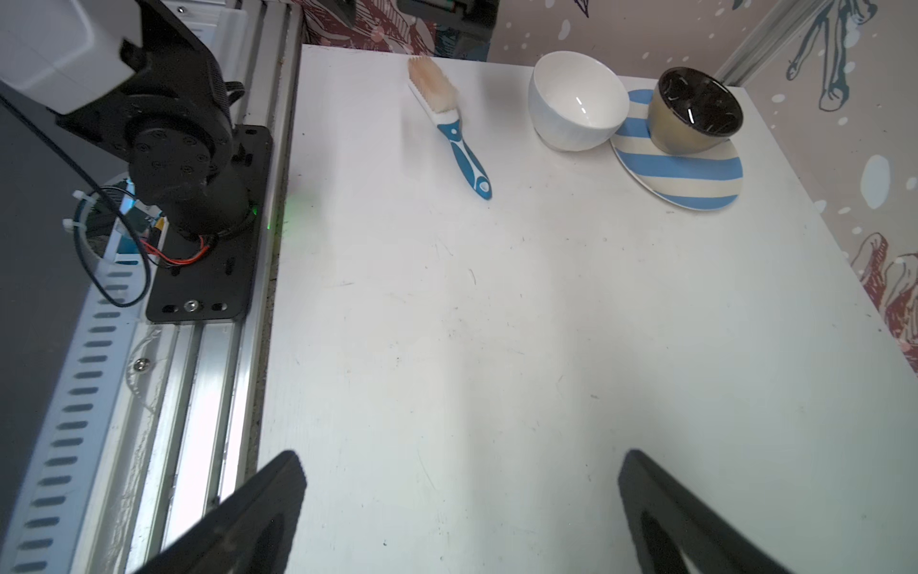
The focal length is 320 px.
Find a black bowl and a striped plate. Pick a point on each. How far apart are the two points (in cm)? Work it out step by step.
Black bowl: pixel (696, 109), depth ≈ 43.4 cm
Striped plate: pixel (680, 183), depth ≈ 42.6 cm
Difference in the image plane ≈ 10.0 cm
Depth difference = 43.4 - 42.6 = 0.8 cm
Distance = √(difference in the image plane² + depth difference²) = √(10.0² + 0.8²) = 10.0 cm
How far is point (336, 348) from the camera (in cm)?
28.0
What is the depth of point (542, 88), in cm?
40.2
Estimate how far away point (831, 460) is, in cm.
32.0
